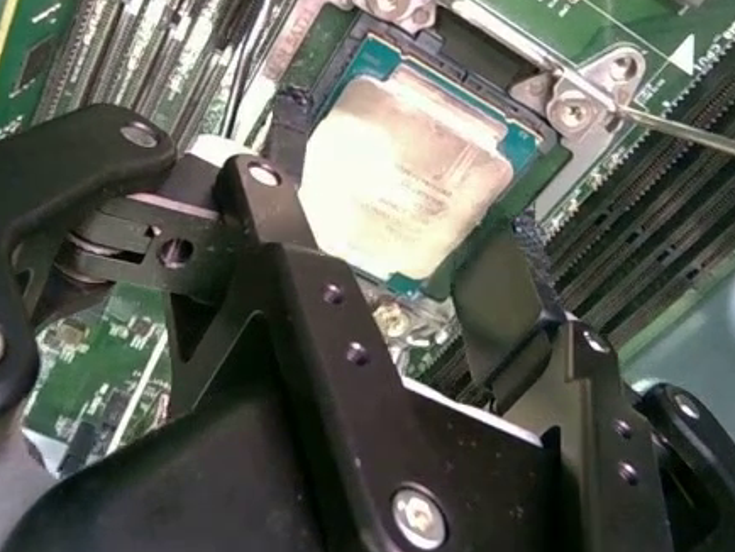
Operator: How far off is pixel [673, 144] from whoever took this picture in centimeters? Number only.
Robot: 14.7
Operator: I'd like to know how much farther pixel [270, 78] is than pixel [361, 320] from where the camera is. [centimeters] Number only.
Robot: 5.8
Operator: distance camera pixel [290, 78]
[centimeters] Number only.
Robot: 14.2
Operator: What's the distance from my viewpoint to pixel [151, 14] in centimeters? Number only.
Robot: 13.3
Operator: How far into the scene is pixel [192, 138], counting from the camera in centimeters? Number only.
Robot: 15.0
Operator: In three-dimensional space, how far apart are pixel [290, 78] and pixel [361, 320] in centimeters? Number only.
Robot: 7.7
